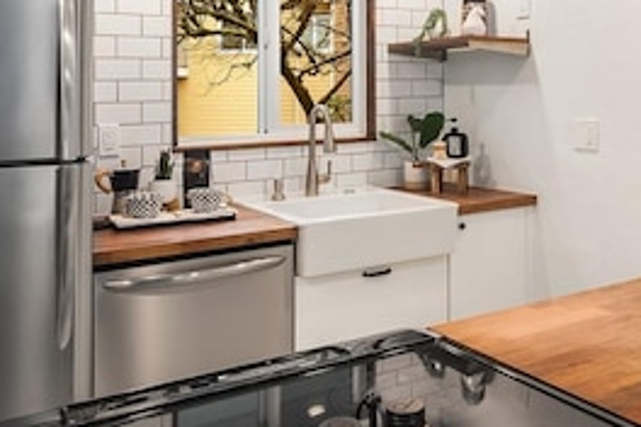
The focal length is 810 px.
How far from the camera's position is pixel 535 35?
319cm

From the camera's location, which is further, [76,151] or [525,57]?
[525,57]

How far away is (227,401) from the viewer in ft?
4.08

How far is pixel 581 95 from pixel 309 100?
1256 millimetres

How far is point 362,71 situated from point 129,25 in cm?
105

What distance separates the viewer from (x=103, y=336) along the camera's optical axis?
8.35ft

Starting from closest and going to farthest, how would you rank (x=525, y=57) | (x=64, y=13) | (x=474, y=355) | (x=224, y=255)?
(x=474, y=355) < (x=64, y=13) < (x=224, y=255) < (x=525, y=57)

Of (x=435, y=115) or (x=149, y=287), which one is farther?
(x=435, y=115)

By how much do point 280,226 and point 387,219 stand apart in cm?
40

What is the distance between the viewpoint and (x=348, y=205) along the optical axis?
352 centimetres

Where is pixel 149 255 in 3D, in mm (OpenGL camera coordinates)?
(-498, -121, -2567)

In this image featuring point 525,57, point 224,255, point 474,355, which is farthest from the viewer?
point 525,57

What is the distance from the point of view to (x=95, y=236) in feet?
9.02

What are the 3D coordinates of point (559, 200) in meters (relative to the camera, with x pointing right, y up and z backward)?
(0.97, 0.05, -3.16)

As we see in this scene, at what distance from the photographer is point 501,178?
11.5 ft

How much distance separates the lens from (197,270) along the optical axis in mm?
2640

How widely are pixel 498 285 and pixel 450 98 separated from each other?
100 centimetres

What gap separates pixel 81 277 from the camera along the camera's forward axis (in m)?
2.35

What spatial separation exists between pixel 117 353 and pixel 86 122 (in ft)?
2.32

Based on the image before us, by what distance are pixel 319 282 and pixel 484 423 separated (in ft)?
5.74

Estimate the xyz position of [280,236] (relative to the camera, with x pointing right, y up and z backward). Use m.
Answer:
(-0.12, -0.07, -2.77)

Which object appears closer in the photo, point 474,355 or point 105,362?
point 474,355

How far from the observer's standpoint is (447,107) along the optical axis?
382 centimetres
